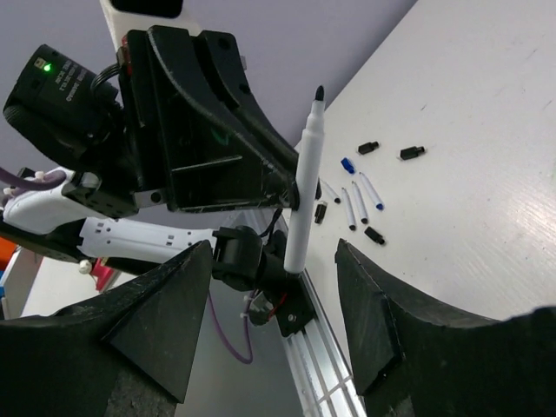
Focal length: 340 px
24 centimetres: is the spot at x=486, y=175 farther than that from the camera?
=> Yes
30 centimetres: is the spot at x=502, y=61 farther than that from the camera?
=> Yes
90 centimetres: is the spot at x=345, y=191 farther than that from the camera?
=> No
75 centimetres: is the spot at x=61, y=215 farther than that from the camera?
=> No
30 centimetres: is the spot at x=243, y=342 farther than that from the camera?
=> Yes
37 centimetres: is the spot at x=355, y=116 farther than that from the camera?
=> Yes
